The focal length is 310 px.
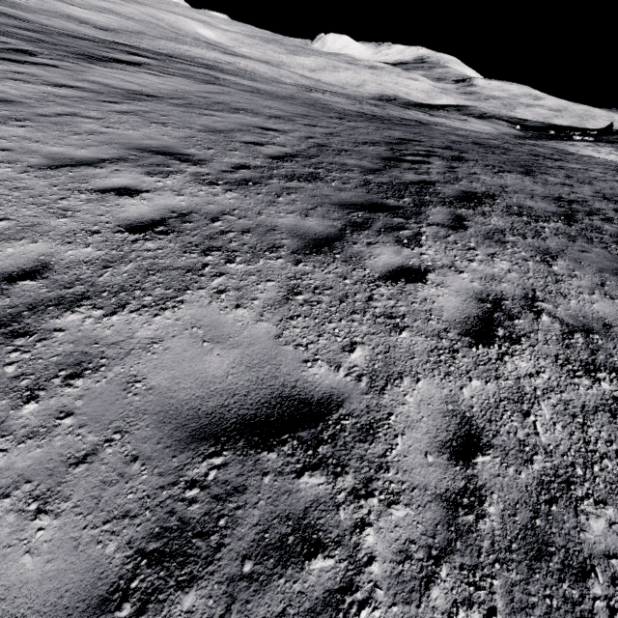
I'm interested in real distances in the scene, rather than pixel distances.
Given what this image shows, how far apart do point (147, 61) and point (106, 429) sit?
64.1ft

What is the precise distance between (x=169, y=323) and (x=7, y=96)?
8.37 meters

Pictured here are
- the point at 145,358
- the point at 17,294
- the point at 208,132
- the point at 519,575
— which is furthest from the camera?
the point at 208,132

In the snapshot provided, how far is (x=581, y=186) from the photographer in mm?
9461

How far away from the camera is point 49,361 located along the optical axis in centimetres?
232

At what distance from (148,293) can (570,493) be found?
3.72 metres

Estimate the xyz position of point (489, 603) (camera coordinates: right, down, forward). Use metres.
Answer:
(0.95, 1.55, 1.63)

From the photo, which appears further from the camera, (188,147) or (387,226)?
(188,147)

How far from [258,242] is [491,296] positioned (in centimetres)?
289

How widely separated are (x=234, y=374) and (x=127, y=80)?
43.2 feet

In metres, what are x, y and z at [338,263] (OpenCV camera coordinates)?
(0.36, -0.56, 3.74)

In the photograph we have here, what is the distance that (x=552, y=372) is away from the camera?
2883mm

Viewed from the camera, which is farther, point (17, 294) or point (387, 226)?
point (387, 226)

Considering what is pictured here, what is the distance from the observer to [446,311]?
3.33 metres

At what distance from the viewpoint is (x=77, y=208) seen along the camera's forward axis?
3920mm

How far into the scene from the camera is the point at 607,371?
117 inches

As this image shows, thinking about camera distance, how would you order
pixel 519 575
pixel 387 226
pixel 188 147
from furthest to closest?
pixel 188 147 > pixel 387 226 > pixel 519 575

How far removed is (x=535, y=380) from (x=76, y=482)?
3.53 metres

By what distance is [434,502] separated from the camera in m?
1.96

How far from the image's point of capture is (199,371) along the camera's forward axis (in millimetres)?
2426

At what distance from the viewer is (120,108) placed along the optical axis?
7789 mm

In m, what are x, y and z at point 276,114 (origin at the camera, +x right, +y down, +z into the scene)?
(-1.17, -7.03, 11.16)

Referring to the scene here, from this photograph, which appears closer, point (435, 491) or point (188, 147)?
point (435, 491)
